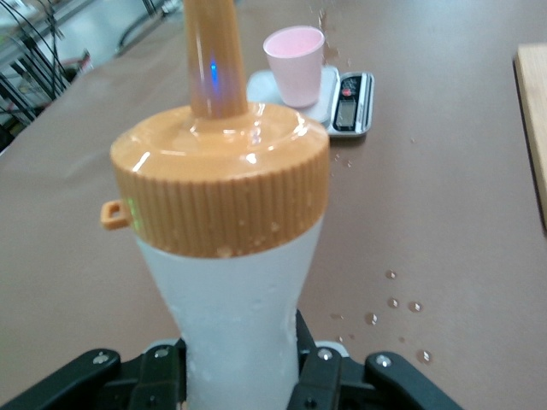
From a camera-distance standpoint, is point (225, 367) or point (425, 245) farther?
point (425, 245)

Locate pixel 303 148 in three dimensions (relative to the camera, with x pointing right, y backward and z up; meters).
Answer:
(0.007, -0.082, 0.014)

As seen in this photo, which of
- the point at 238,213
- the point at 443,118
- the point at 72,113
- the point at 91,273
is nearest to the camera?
the point at 238,213

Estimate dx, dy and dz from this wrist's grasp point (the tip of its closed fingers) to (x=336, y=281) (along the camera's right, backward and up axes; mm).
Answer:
(73, -177, -18)

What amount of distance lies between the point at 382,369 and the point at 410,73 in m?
0.54

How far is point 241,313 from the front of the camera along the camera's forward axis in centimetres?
9.2

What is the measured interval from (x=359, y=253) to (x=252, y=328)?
0.28m

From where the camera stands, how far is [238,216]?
0.07 meters

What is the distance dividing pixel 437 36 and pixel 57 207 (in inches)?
27.68

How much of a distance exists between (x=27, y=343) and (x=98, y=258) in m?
0.12

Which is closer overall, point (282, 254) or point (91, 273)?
point (282, 254)

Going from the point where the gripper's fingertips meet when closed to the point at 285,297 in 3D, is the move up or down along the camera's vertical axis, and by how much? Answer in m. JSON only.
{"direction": "up", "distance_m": 0.032}

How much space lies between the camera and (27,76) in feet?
4.19

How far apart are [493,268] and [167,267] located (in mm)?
334

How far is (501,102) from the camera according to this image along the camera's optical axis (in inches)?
17.74

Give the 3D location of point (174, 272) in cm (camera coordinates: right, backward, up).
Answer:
(-2.6, -8.4, -1.7)

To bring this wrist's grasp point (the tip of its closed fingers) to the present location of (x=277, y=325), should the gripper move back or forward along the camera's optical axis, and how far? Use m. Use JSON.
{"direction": "back", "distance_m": 0.059}

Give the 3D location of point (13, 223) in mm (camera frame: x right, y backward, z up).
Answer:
(-406, -507, -26)

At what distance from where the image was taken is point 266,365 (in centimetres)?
10.8

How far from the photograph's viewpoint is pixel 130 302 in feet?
1.23

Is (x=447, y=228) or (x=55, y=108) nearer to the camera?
(x=447, y=228)

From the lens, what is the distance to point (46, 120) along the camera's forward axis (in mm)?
692

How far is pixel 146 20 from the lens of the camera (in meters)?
0.94

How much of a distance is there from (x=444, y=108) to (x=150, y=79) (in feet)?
1.91

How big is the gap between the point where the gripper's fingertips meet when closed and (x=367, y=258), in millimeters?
215

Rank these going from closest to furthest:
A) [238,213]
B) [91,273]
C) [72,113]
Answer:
[238,213]
[91,273]
[72,113]

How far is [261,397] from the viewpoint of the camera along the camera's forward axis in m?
0.11
